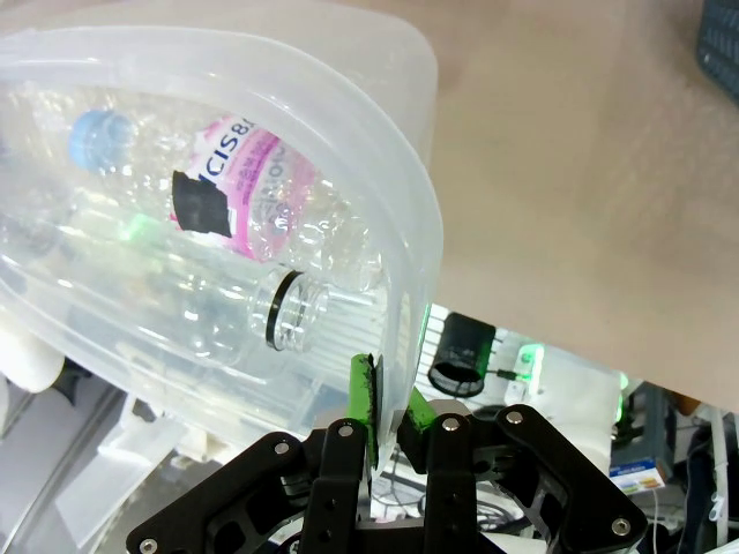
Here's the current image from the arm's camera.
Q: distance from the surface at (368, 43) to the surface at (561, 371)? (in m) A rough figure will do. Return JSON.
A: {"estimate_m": 0.45}
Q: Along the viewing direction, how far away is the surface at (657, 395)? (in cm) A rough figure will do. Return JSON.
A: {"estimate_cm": 138}
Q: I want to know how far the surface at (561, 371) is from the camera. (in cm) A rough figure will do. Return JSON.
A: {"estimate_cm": 50}
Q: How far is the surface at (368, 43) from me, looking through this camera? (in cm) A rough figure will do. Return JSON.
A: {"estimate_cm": 26}
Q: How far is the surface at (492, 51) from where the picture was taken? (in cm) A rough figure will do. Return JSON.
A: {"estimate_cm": 24}
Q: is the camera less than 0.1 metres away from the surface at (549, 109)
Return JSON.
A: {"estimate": false}
